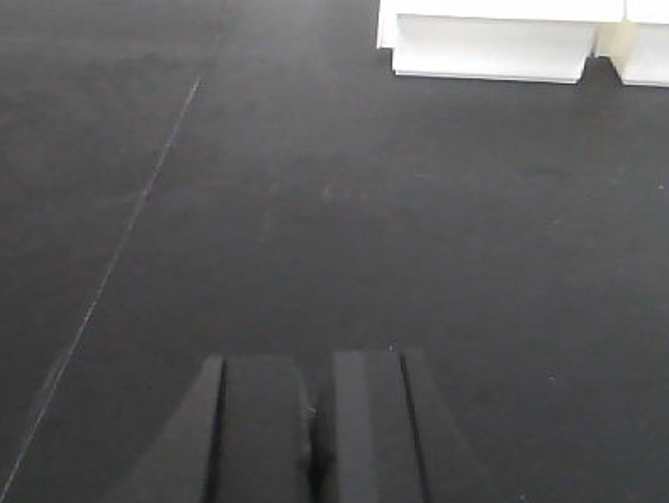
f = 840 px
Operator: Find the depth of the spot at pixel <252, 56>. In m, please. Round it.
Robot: 0.61
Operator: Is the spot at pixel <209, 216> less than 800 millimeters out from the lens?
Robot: yes
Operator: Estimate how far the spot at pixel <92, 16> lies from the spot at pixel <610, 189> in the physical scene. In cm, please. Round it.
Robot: 43
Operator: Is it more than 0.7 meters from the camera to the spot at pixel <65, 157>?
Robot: no
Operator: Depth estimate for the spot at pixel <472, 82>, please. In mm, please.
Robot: 583
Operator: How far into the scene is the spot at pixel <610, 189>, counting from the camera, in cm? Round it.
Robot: 47
